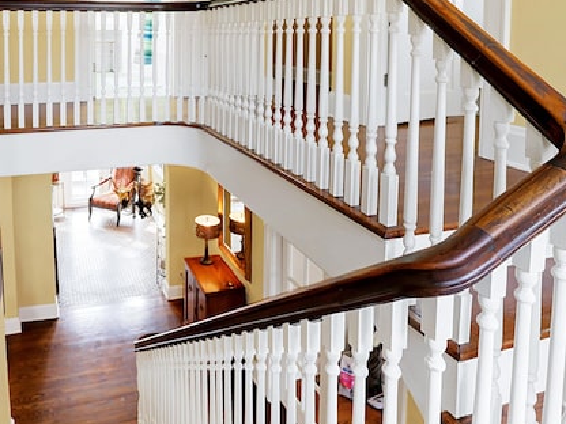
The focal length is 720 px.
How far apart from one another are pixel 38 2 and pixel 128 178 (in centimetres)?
818

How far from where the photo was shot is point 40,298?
8.15 m

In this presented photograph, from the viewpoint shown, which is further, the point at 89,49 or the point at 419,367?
the point at 89,49

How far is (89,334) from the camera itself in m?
7.94

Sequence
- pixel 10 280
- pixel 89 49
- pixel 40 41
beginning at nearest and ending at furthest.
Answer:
pixel 89 49 → pixel 40 41 → pixel 10 280

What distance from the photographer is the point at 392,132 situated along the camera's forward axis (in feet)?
7.14

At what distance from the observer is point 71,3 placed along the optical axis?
4816 millimetres

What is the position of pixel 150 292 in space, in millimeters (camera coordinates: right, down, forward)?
(-1687, 1035, 9278)

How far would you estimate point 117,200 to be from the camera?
41.8ft

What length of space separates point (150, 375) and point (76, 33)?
92.5 inches

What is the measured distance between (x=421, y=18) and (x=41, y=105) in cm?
481

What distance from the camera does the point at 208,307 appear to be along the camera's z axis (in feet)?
23.7

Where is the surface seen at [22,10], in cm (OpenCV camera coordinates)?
(-166, -129, 473)

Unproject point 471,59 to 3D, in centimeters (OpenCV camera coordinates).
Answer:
(41, -33, 154)

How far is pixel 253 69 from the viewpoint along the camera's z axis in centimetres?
367

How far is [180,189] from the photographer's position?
848 centimetres

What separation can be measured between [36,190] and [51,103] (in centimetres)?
318

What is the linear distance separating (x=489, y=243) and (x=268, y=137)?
2.42 metres

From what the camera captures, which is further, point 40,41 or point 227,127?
point 40,41

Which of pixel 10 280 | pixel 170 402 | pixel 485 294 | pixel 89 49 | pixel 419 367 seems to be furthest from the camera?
pixel 10 280

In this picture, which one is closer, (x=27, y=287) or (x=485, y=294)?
(x=485, y=294)

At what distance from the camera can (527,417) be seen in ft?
4.58

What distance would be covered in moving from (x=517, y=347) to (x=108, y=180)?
1282cm
